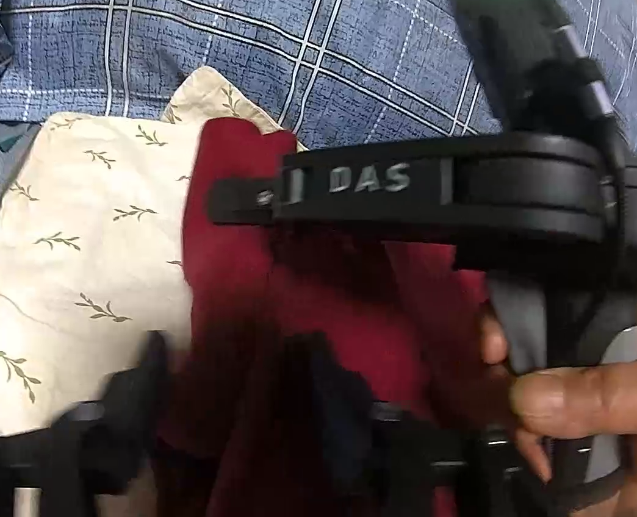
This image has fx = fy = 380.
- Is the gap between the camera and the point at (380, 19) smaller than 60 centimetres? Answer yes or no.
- yes
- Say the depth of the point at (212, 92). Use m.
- 0.215 metres
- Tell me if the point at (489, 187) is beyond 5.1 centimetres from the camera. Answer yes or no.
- yes
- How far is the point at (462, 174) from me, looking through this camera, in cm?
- 7.5 centimetres
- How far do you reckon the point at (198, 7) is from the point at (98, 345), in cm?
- 20.7 centimetres
